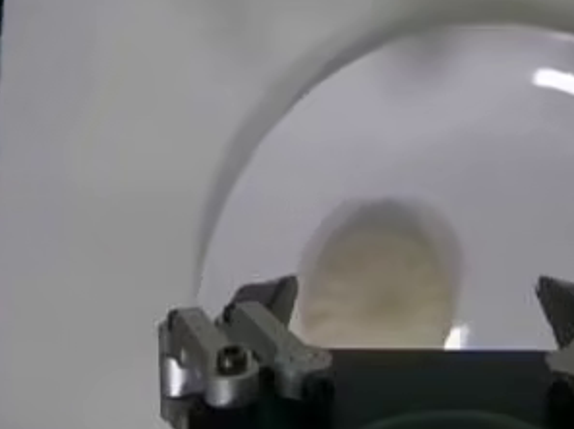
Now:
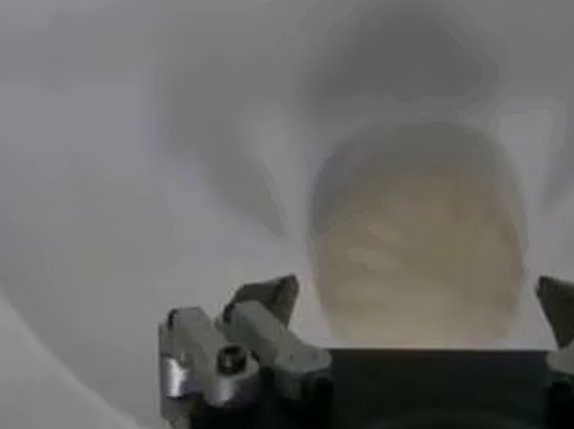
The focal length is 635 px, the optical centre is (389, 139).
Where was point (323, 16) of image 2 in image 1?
[470, 276]
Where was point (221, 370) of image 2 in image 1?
on the gripper
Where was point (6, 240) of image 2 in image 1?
out of view
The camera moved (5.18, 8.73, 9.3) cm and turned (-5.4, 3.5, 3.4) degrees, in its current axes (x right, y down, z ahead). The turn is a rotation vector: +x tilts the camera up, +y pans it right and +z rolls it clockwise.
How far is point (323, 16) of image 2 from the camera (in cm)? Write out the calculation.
Match in image 1: (470, 276)
Lens distortion: small
Corrected for the turn = (470, 276) rotated by (5.4, -3.5, -3.4) degrees = (436, 210)
Parallax in y = 210 - 16 = 194 px
Pixels from centre = 210 - 139 = 71 px
Depth = (focal length · move down - pixels from centre · move ahead) / parallax = (635 · 8.73 - 71 · 9.3) / 194 = (5543.55 - 660.3) / 194 = 4883.25 / 194 = 25.2 cm
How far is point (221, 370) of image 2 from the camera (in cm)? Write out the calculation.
Match in image 1: it moves with the camera, so can't triangulate
Estimated depth ≈ 14.1 cm
